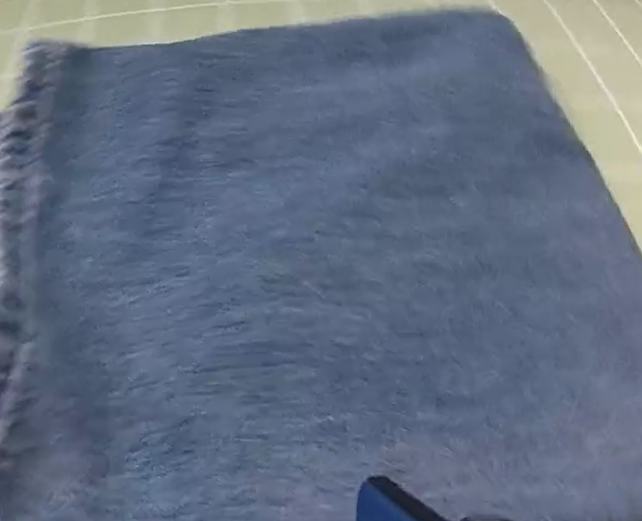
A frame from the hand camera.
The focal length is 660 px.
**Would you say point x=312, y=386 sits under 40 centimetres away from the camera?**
Yes.

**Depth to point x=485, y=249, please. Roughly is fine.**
Around 23 centimetres.

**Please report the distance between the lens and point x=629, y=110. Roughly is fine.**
Around 32 centimetres.

